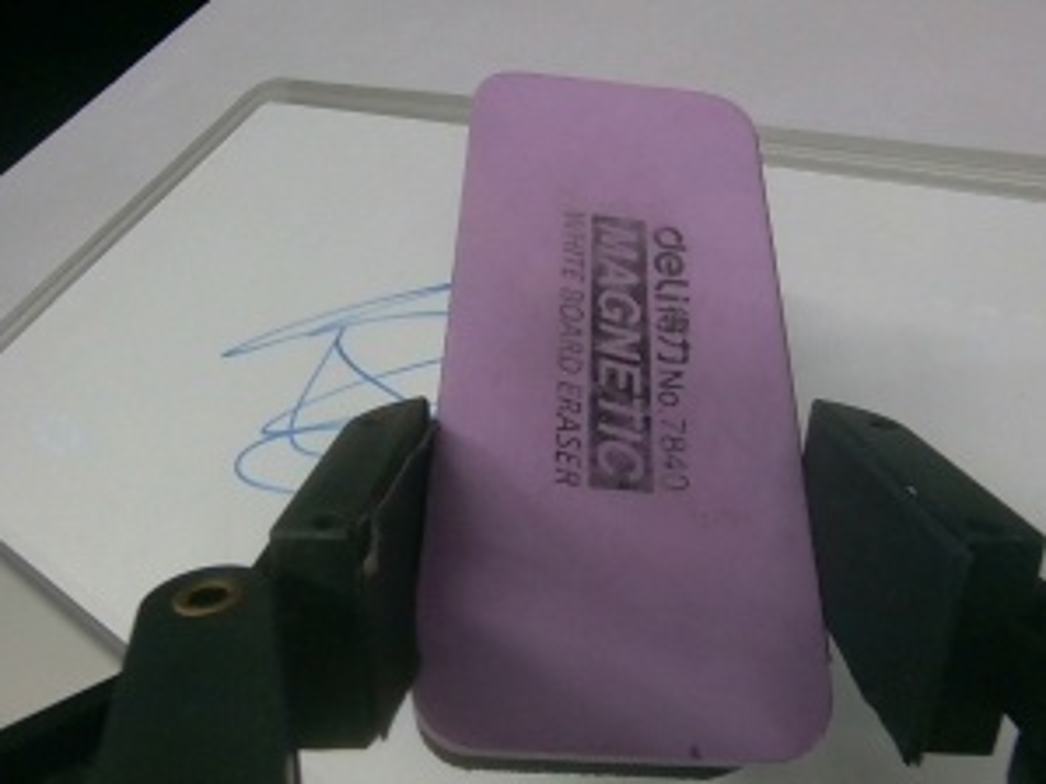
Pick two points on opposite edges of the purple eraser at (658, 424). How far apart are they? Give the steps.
Actual size ≈ 4.5 cm
Edge pixels: (437, 417), (794, 429)
Size in pixels = sqrt((794 - 437)^2 + (429 - 417)^2) = 357 px
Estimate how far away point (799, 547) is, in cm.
9.0
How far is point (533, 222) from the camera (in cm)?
11.1
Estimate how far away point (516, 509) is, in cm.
9.0
